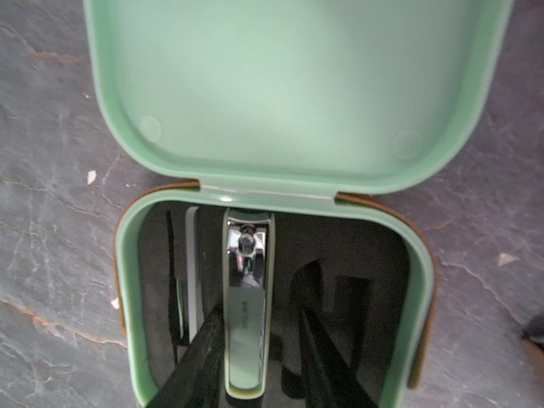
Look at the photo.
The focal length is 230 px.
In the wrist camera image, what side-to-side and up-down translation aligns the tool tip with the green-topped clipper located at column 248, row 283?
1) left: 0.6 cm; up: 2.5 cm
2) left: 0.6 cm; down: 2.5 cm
1) left: 0.6 cm; up: 2.5 cm
